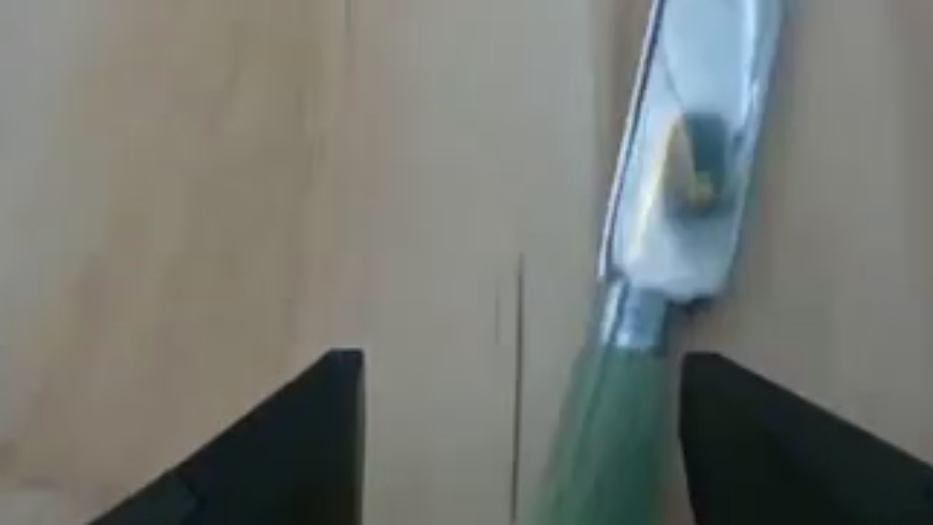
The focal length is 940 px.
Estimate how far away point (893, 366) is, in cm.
12.5
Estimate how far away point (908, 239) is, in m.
0.131
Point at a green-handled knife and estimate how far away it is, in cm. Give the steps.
Location: (717, 4)
Edge pixels: (609, 212), (736, 240)
Size in the image = √((736 − 609)² + (240 − 212)²) = 130 px
Actual size ≈ 1.8 cm
Distance from the camera = focal length × actual size ÷ size in the image = 940 × 1.8 ÷ 130 = 13.0 cm
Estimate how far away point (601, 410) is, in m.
0.126
